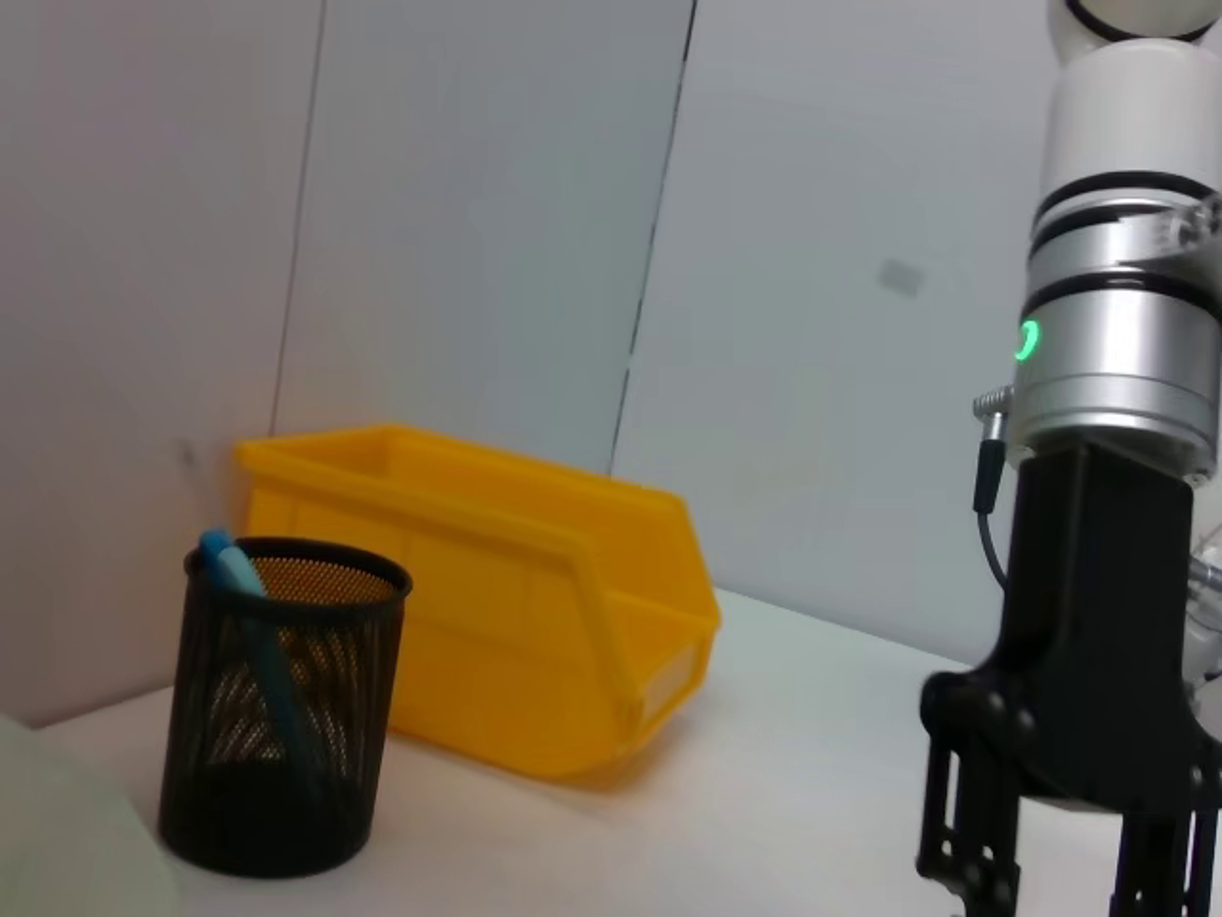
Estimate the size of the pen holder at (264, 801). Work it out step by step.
True size ≈ 12.8 cm
Edge pixels: (266, 876), (301, 539)
Apparent size = sqrt((301 - 266)^2 + (876 - 539)^2) = 339 px
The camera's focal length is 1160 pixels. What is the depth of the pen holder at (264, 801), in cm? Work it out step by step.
Depth = focal length * true size / apparent size = 1160 * 12.8 / 339 = 43.8 cm
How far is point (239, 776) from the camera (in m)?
0.410
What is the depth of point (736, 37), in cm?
88.4
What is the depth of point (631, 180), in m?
0.874
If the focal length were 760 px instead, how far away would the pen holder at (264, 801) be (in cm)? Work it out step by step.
Depth = focal length * true size / apparent size = 760 * 12.8 / 339 = 28.7 cm
